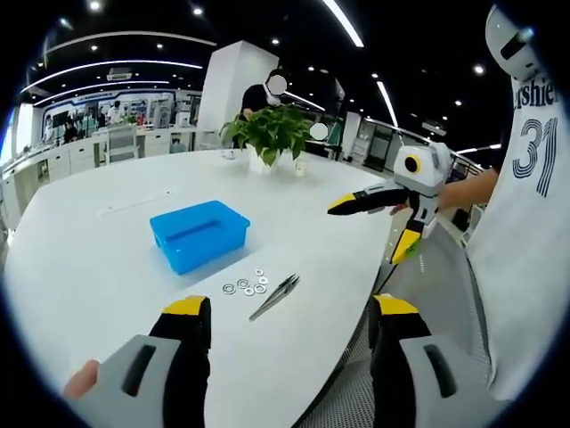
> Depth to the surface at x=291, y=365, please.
0.173 m
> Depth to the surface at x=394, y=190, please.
0.251 m
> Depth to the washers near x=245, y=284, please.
0.279 m
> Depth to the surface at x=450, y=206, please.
0.232 m
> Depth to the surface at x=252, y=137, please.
0.707 m
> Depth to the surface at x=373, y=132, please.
5.210 m
